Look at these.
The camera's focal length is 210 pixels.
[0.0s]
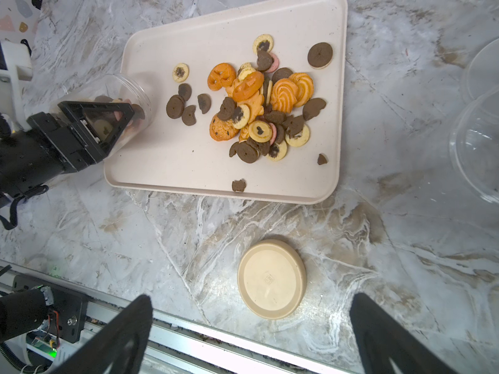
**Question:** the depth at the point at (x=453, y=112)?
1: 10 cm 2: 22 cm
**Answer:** 2: 22 cm

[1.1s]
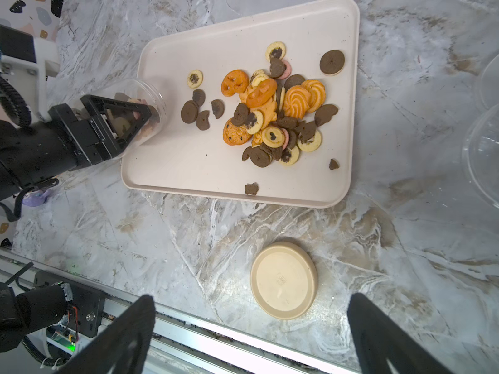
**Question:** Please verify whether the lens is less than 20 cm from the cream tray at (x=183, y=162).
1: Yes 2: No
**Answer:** 2: No

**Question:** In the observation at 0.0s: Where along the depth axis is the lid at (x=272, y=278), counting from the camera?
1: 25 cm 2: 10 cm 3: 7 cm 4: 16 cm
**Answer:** 1: 25 cm

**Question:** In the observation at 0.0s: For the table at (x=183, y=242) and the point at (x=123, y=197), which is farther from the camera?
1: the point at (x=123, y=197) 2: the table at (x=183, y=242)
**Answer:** 1: the point at (x=123, y=197)

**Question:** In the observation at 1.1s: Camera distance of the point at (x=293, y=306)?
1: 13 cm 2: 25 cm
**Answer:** 2: 25 cm

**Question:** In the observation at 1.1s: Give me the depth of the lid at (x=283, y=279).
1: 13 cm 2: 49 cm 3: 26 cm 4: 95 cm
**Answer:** 3: 26 cm

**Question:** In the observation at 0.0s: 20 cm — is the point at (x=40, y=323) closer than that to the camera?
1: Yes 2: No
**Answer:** 2: No

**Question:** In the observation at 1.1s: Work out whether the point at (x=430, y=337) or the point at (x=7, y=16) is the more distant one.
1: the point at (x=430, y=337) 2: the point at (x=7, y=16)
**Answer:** 2: the point at (x=7, y=16)

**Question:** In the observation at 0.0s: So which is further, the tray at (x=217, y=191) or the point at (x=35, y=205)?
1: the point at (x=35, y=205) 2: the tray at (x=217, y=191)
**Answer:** 1: the point at (x=35, y=205)

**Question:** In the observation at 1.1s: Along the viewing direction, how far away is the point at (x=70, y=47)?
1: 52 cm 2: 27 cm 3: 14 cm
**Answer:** 1: 52 cm

